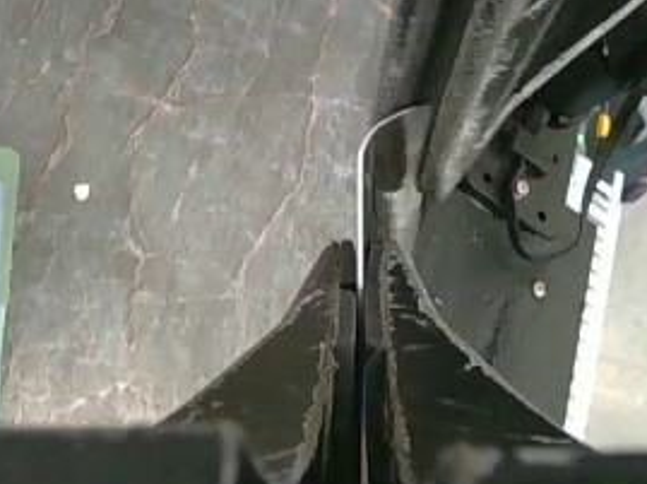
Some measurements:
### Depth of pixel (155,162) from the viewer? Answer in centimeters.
40.8 centimeters

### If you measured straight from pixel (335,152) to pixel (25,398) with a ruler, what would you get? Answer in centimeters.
18.5 centimeters

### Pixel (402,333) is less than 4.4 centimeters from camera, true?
No

